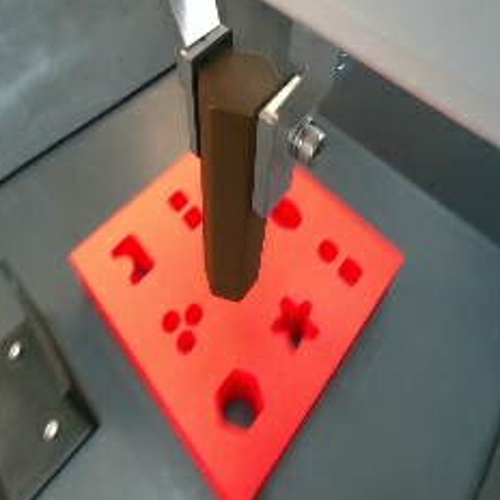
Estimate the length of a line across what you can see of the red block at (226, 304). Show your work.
Real size ≈ 23.0 cm
Edges: (118, 212), (323, 387)
Apparent size = √((323 - 118)² + (387 - 212)²) = 270 px
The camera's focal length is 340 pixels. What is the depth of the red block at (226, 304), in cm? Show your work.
Depth = focal length × real size / apparent size = 340 × 23.0 / 270 = 29.0 cm
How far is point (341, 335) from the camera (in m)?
0.28
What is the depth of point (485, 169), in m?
0.36
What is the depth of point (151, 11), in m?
0.54
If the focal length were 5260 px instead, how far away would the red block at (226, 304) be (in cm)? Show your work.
Depth = focal length × real size / apparent size = 5260 × 23.0 / 270 = 448.1 cm
